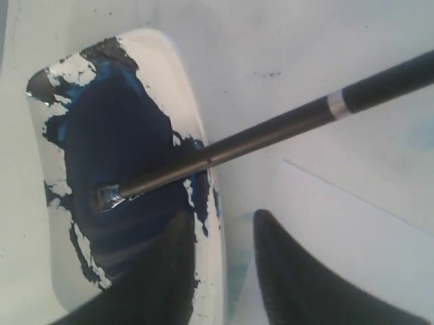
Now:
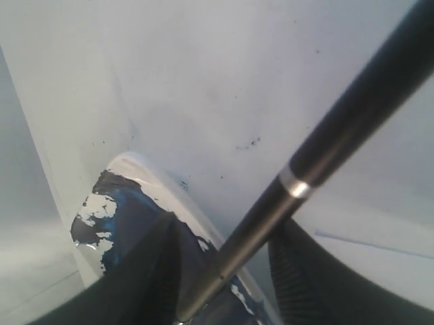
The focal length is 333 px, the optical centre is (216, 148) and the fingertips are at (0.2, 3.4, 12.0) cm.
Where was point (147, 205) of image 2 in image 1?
[133, 89]
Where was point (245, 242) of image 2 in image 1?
[250, 140]
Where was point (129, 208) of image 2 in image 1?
[109, 85]
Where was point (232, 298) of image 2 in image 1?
[182, 189]
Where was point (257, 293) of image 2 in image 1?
[217, 186]
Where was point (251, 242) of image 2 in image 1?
[257, 141]
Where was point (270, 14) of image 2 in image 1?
out of view
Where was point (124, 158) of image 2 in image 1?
[149, 34]
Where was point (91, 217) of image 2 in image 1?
[58, 77]
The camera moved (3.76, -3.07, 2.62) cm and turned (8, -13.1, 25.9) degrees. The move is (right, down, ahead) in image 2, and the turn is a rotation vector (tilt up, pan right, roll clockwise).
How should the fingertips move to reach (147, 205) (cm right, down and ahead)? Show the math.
Same point in image 1: (133, 89)
Lens distortion: small
Without the rotation = (133, 89) rotated by (-8, 13.1, -25.9) degrees = (202, 160)
Disparity in x = 202 − 147 = 55 px
Pixels from centre = 202 − 216 = -14 px
Depth = (focal length × move right − pixels from centre × move ahead) / disparity = (333 × 3.76 − (-14) × 2.62) / 55 = (1252.08 − (-36.68)) / 55 = 1288.76 / 55 = 23.4 cm
Right of the camera = (x − centre x) × depth / focal length = (147 − 216) × 23.4 / 333 = -4.8 cm
Down from the camera = (y − centre y) × depth / focal length = (205 − 148) × 23.4 / 333 = 4.0 cm
Offset = (right, down, depth) − fingertips = (-4.8, 4.0, 23.4) − (0.2, 3.4, 12.0) = (-5.0, 0.6, 11.4) cm
Would the fingertips close on that exact spot? no
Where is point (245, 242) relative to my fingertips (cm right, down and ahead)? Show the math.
Same point in image 1: (250, 140)
Lens distortion: small
Without the rotation = (250, 140) rotated by (-8, 13.1, -25.9) degrees = (331, 154)
Disparity in y = 154 − 242 = -88 px
Pixels from centre = 154 − 148 = 6 px
Depth = (focal length × move down − pixels from centre × move ahead) / disparity = (333 × (-3.07) − 6 × 2.62) / (-88) = (-1022.31 − 15.72) / (-88) = -1038.03 / (-88) = 11.8 cm
Right of the camera = (x − centre x) × depth / focal length = (245 − 216) × 11.8 / 333 = 1.0 cm
Down from the camera = (y − centre y) × depth / focal length = (242 − 148) × 11.8 / 333 = 3.3 cm
Offset = (right, down, depth) − fingertips = (1.0, 3.3, 11.8) − (0.2, 3.4, 12.0) = (0.8, -0.1, -0.2) cm
Would the fingertips close on that exact spot? yes
